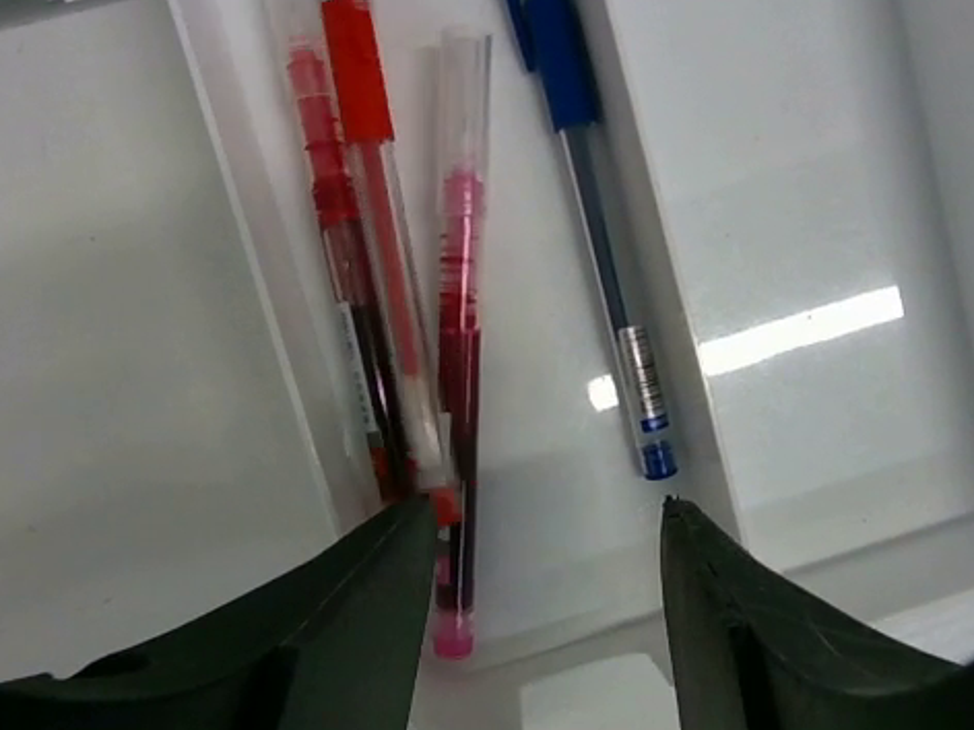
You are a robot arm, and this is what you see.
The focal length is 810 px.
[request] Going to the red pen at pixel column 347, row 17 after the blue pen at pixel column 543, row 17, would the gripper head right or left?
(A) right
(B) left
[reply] B
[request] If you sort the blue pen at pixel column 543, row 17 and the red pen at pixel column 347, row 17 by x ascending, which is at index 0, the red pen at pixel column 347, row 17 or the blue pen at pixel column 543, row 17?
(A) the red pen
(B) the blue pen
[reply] A
